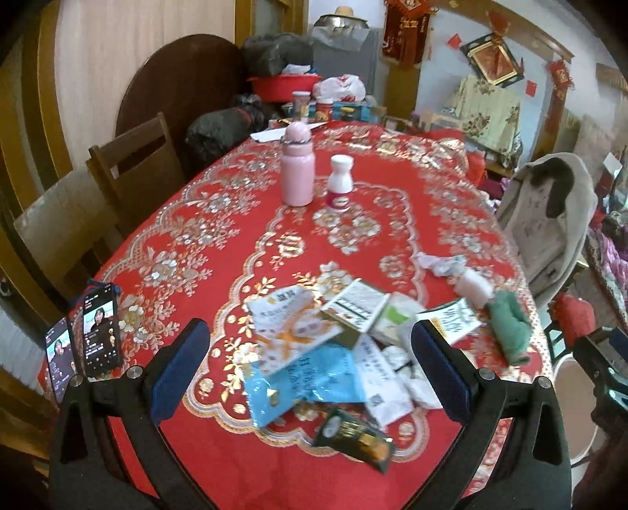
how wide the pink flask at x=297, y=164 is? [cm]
6.5 centimetres.
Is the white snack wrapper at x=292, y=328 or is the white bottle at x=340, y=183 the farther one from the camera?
The white bottle.
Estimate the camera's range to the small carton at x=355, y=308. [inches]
9.9 inches.
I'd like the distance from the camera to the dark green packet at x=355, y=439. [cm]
17.1 centimetres.
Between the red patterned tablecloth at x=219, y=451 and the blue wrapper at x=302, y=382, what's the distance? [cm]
12.0 centimetres.
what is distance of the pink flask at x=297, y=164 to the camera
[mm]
419 millimetres.
